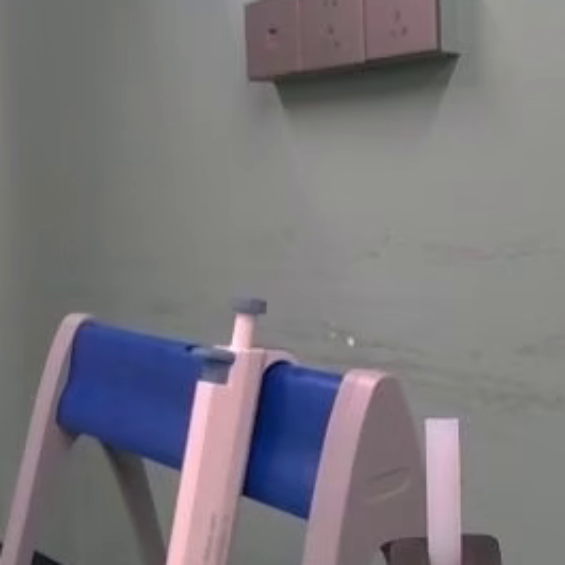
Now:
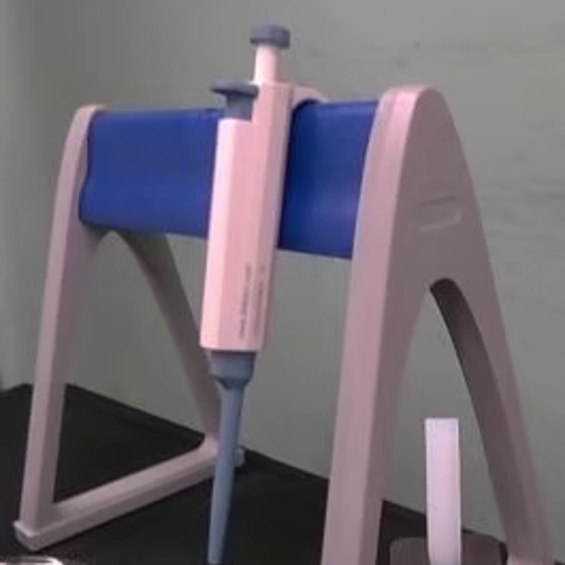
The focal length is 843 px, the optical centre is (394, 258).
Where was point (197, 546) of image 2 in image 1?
out of view
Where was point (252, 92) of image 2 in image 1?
[229, 359]
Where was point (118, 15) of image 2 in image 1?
[106, 173]
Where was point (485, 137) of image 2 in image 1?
[444, 332]
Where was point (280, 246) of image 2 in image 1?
[244, 493]
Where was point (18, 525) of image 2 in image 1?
out of view
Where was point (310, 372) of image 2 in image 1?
[264, 537]
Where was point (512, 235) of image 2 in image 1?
[466, 426]
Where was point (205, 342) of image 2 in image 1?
out of view
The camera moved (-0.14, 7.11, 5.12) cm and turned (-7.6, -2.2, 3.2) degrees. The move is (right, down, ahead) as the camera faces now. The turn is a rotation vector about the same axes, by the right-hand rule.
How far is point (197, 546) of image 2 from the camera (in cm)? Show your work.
Match in image 1: out of view, so can't triangulate
Depth ≈ 52.5 cm
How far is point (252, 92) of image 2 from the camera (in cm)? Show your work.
Match in image 1: (229, 359)
Lens distortion: small
Corrected for the turn = (229, 359) rotated by (7.6, 2.2, -3.2) degrees = (266, 254)
Parallax in y = 254 - 92 = 162 px
Pixels from centre = 254 - 258 = -4 px
Depth = (focal length × move down - pixels from centre × move ahead) / parallax = (843 × 7.11 - (-4) × 5.12) / 162 = (5993.73 - (-20.48)) / 162 = 6014.21 / 162 = 37.1 cm
